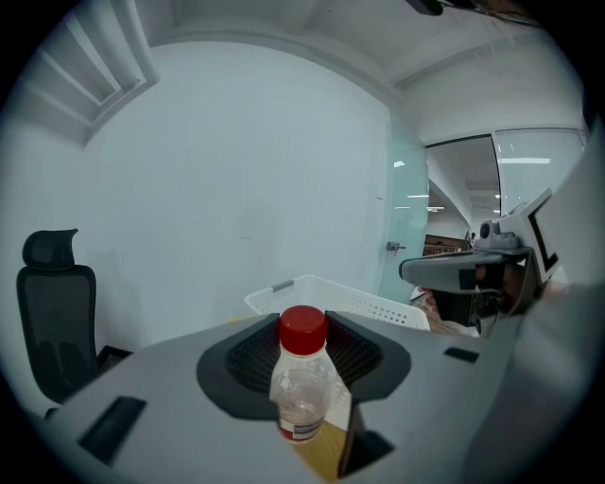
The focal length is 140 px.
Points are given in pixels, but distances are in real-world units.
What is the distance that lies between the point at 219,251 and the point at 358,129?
4.409 feet

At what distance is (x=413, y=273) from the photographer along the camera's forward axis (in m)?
0.123

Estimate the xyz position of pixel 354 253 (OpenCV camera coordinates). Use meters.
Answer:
(0.421, 0.092, 1.103)

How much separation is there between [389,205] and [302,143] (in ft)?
3.106

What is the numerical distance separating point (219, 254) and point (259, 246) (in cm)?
22.4

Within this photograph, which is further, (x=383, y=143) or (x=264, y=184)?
(x=383, y=143)

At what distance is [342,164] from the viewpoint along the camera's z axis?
3.048 feet

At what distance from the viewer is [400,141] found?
1109mm

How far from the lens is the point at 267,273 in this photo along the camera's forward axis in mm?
835

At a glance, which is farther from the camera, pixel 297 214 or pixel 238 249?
pixel 297 214

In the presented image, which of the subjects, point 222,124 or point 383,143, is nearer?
point 222,124

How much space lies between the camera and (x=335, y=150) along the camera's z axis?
887mm

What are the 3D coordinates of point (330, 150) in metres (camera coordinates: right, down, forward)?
(0.192, -0.630, 0.873)

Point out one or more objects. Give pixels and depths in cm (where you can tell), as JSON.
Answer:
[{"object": "empty white plastic basket", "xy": [344, 300], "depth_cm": 39.2}, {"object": "door", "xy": [411, 237], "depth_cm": 136.2}, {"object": "small clear bottle", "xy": [303, 392]}, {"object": "black office chair", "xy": [52, 321]}]

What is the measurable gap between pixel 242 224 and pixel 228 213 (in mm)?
97

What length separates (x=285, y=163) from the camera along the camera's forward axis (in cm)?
77.2

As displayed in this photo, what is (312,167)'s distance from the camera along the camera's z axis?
84.5 cm

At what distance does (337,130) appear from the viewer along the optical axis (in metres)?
0.870
